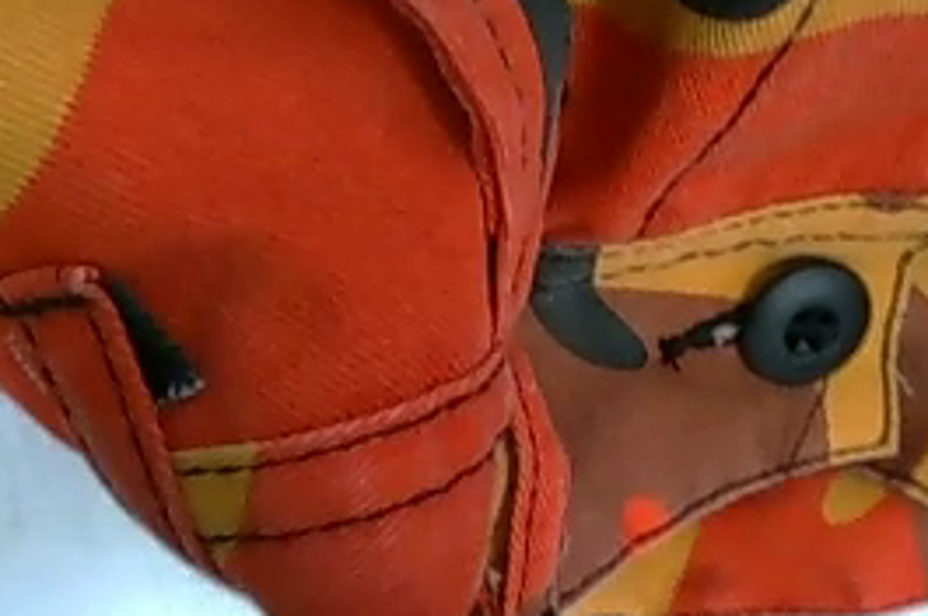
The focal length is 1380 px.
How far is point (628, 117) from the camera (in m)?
0.140
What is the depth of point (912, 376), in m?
0.181
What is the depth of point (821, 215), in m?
0.164
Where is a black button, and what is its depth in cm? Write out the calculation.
Pixel: (803, 327)
Edge pixels: (759, 372), (856, 276)
Size in pixels = sqrt((856 - 759)**2 + (372 - 276)**2) = 136 px
Real size ~ 1.7 cm
Depth = focal length * real size / size in pixels = 1380 * 1.7 / 136 = 17.2 cm
